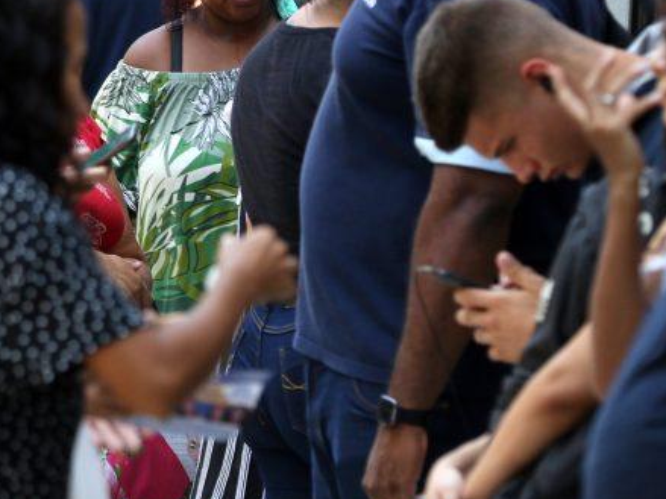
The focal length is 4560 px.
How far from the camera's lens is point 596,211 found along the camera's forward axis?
652cm

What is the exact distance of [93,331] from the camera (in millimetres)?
5764

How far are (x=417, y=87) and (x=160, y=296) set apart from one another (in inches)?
163

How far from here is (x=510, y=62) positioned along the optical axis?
732 cm

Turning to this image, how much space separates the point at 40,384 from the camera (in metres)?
5.76

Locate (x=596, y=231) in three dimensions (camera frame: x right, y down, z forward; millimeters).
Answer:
(375, -26, 6473)

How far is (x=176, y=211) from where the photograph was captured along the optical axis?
38.4 ft

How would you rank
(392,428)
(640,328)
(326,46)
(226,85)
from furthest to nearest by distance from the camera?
1. (226,85)
2. (326,46)
3. (392,428)
4. (640,328)

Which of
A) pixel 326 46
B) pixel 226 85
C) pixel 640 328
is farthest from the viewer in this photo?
pixel 226 85

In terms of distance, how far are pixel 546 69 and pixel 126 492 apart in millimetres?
4250

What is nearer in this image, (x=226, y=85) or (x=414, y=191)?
(x=414, y=191)

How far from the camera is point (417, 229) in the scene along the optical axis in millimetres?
8309

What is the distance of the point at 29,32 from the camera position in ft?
19.1

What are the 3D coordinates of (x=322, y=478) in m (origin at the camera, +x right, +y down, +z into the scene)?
(-0.02, 0.48, 9.47)

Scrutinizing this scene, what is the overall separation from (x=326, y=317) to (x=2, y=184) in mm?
3418

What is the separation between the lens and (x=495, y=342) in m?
7.54

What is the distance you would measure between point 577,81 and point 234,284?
1285 mm

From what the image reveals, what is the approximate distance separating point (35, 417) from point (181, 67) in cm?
613

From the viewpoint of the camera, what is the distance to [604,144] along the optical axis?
19.4 feet

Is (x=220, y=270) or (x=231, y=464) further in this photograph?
(x=231, y=464)

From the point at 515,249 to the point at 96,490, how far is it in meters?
2.42

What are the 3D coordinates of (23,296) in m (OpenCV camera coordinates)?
(-0.39, 0.06, 5.70)

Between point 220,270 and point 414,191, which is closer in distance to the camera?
point 220,270
